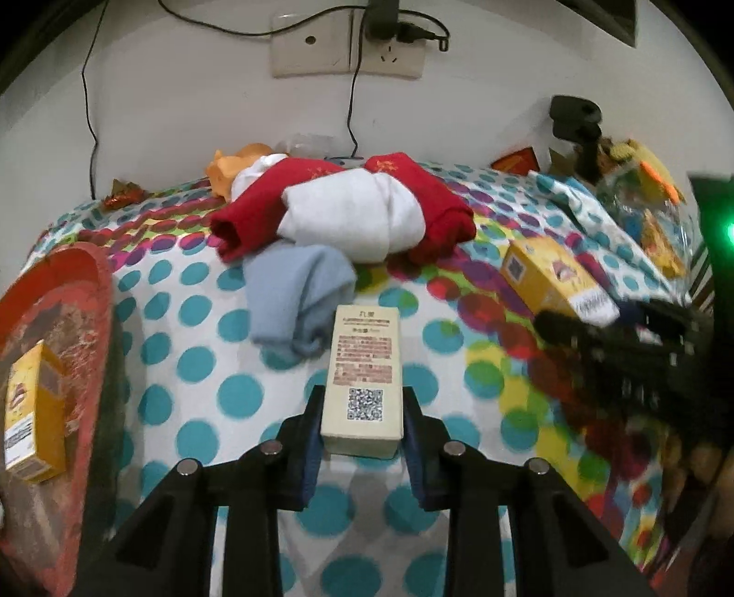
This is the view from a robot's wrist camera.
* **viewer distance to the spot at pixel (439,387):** 13.3 cm.
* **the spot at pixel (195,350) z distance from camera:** 13.7 cm.
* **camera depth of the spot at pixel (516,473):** 6.2 cm.
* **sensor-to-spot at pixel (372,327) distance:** 12.0 cm.
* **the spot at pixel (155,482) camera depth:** 8.4 cm.
